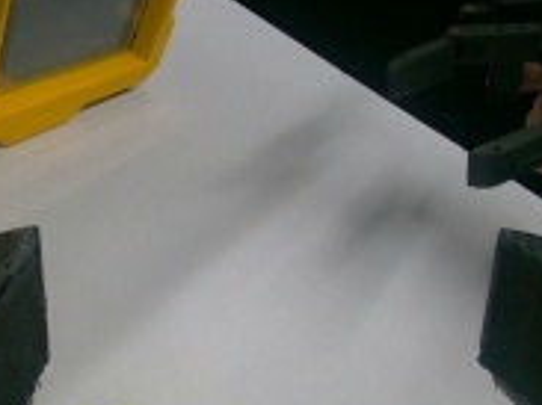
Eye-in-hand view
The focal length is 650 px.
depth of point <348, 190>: 43 cm
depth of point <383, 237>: 41 cm
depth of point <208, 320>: 30 cm
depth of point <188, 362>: 27 cm
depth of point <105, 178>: 33 cm
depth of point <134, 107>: 40 cm
